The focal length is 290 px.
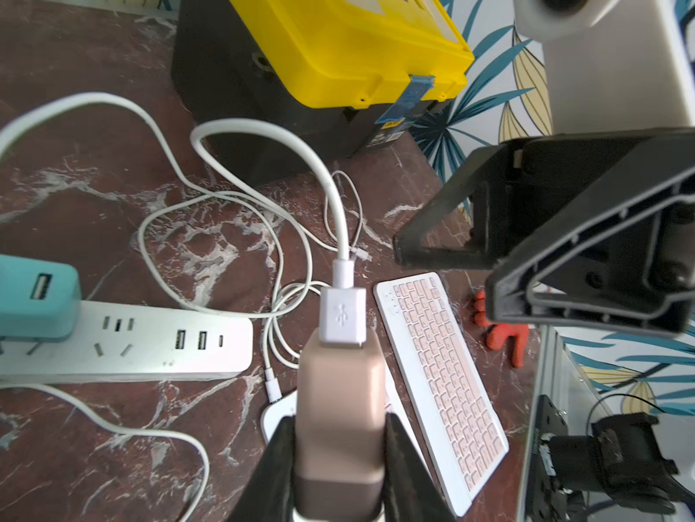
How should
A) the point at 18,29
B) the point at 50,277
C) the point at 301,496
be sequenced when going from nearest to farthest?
1. the point at 301,496
2. the point at 50,277
3. the point at 18,29

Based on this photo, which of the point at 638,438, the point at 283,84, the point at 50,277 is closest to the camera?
the point at 50,277

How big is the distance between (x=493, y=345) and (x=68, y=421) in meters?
0.507

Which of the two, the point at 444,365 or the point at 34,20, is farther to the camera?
the point at 444,365

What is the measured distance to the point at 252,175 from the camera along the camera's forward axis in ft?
0.925

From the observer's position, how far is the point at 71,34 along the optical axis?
25.7 cm

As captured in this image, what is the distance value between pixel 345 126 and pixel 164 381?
0.265 meters

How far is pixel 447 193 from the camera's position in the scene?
0.147 m

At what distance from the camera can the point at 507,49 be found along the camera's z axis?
1.786ft

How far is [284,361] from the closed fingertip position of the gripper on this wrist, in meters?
0.174

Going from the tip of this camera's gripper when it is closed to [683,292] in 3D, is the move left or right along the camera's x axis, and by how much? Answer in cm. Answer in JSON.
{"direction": "right", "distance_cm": 11.5}

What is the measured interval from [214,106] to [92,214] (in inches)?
5.30

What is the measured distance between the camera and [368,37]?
20.5cm

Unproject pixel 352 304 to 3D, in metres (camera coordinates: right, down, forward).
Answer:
(0.001, 0.012, 0.089)

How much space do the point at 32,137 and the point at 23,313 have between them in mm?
165

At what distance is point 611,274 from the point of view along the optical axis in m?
0.116

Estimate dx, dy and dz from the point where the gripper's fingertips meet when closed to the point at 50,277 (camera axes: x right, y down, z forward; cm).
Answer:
(-13.8, -4.3, 3.8)

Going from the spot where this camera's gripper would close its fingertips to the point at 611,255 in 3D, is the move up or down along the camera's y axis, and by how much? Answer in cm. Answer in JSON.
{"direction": "up", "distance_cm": 5.2}

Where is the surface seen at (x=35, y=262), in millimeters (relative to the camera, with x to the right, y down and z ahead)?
(-148, 1, 132)

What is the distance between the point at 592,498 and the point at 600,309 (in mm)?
490

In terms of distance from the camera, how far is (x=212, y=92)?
0.260m

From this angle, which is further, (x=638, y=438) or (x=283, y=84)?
(x=638, y=438)

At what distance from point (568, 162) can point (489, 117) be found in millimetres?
549

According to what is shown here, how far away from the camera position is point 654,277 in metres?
0.107

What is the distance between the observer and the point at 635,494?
34.7 centimetres

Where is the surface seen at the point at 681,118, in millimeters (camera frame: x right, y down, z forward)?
(124, -49, 113)

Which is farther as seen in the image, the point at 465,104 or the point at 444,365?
the point at 465,104
